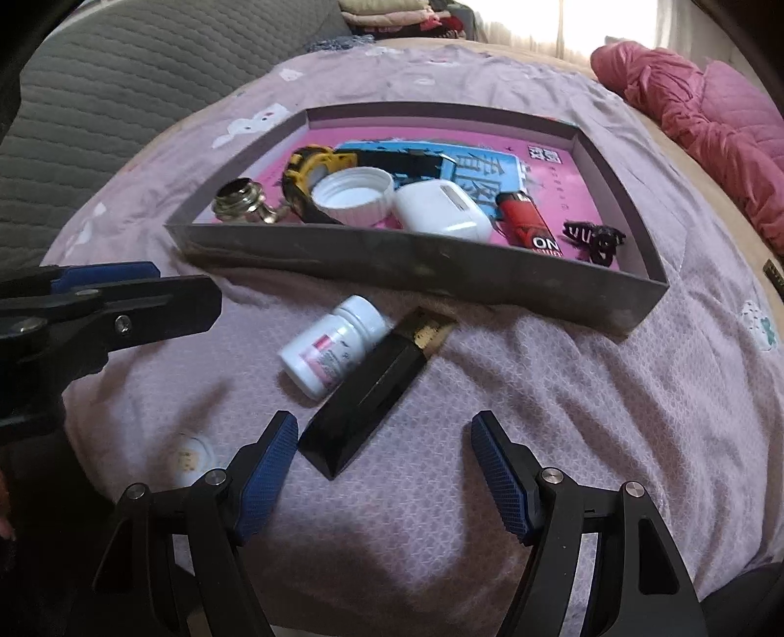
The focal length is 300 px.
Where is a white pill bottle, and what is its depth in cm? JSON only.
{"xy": [336, 346], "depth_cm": 12.4}
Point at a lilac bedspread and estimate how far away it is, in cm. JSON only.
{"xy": [564, 417], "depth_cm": 11.1}
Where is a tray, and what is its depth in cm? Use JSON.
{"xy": [422, 272], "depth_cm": 13.8}
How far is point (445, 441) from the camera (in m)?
0.116
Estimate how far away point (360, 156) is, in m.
0.179
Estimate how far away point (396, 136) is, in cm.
25.1
